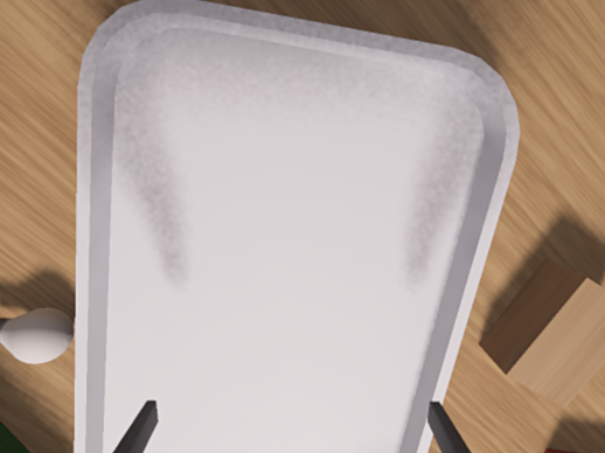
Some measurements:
Could you estimate how far the bulb @ 29,334 is from the camera in m? Digits only. 0.154
depth of the block @ 558,332
(in m) Digits only. 0.156
please estimate depth for the tray @ 276,249
(in m) Digits only. 0.167
I'd like the distance from the camera to the surface at 506,216. (in m) Digits only. 0.169
Distance of the surface at 181,438 relative to the bulb @ 29,334 in m? Digits only. 0.096
Report the depth value at the surface at 414,255. (in m) Digits only. 0.170
The surface at 94,401 is how far from the camera in m? Digits only. 0.174
